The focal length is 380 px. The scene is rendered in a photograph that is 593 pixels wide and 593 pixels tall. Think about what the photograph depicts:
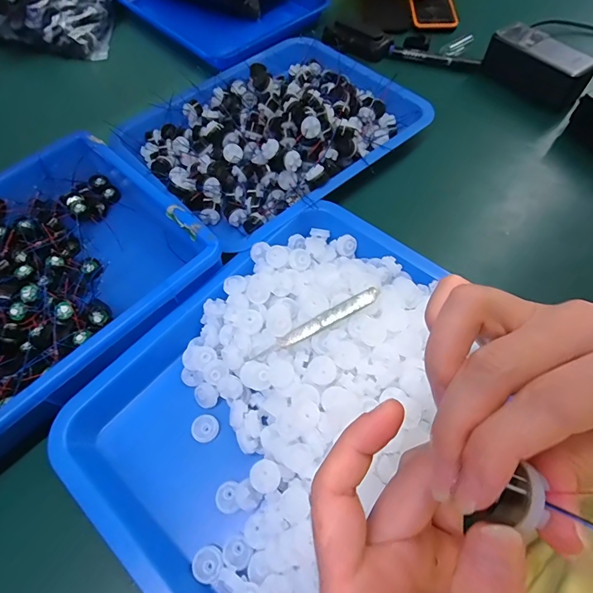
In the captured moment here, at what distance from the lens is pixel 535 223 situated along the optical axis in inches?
15.94

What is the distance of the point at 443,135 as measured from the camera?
1.574ft

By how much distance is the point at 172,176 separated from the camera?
0.421 meters

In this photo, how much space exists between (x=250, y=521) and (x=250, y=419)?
0.226 ft

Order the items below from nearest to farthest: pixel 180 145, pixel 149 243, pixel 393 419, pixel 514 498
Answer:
pixel 514 498 → pixel 393 419 → pixel 149 243 → pixel 180 145

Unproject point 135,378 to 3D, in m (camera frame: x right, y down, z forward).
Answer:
(-0.141, 0.072, 0.337)

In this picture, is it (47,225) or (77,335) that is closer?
(77,335)

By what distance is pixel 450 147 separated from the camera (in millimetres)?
468

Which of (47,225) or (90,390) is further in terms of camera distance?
(47,225)

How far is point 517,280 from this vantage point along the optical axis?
0.382 metres

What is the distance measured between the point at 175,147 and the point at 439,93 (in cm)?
36.5

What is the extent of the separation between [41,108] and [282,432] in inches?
26.46

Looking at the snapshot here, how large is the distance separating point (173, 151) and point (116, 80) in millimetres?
266

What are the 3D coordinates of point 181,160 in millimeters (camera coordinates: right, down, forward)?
(-137, -161, 456)

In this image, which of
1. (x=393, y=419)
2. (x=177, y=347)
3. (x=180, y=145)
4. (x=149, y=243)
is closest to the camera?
(x=393, y=419)

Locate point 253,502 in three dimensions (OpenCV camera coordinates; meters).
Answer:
(-0.031, 0.149, 0.278)

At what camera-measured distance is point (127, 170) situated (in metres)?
0.391

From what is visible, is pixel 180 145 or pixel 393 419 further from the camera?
pixel 180 145

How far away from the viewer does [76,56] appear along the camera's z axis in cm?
59.5

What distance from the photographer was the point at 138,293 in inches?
14.97

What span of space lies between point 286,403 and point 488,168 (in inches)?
14.31

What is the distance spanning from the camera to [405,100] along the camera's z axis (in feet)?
1.544

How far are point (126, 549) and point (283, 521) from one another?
106 millimetres
